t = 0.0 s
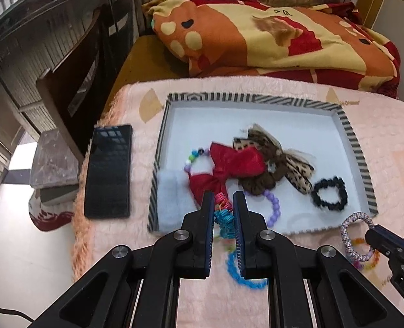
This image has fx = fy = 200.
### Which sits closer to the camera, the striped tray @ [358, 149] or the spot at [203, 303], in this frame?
The spot at [203, 303].

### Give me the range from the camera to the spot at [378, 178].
27.5 centimeters.

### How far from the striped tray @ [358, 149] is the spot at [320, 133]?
8.0 centimeters.

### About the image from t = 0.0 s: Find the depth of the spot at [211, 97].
32.6 centimeters.

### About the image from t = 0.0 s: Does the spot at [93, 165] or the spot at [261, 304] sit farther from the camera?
The spot at [93, 165].

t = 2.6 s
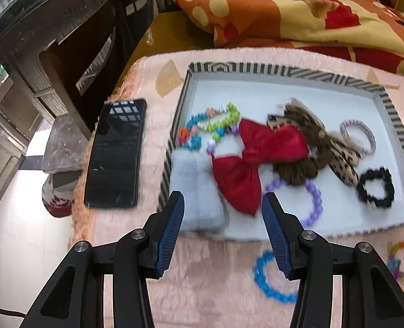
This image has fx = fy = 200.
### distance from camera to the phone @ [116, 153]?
24.4 centimeters.

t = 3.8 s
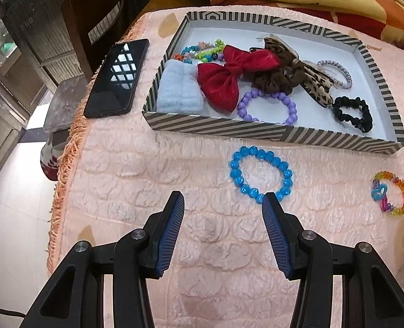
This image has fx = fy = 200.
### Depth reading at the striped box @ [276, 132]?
18.8 centimeters.

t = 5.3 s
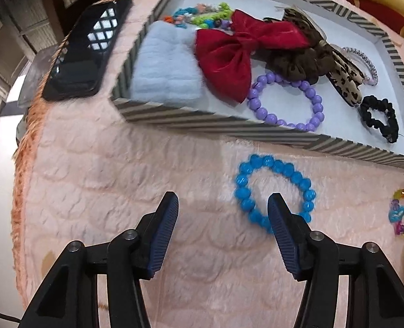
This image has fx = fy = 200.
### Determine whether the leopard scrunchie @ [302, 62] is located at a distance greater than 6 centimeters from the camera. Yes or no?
Yes.

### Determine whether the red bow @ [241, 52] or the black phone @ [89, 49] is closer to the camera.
The red bow.

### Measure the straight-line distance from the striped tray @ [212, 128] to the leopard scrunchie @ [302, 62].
10.0 centimeters.

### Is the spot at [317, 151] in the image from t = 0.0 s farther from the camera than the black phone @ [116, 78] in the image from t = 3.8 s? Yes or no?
Yes.

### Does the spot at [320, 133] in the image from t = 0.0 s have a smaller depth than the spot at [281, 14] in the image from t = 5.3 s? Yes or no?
No.

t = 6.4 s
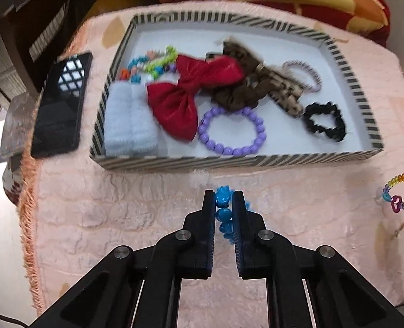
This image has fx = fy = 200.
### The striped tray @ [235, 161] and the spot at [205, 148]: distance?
3.9 centimeters.

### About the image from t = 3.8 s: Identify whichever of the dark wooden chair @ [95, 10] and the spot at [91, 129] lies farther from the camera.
The dark wooden chair @ [95, 10].

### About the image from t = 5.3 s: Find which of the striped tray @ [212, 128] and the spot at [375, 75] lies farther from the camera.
The spot at [375, 75].

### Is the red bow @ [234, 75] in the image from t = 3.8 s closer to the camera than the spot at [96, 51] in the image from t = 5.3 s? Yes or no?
No.

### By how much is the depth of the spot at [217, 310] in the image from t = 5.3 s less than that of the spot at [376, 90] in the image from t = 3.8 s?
8.8 centimeters.

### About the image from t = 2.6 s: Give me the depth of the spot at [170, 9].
47.6 centimeters.

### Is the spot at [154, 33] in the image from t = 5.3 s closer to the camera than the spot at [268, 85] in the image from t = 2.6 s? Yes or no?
Yes.

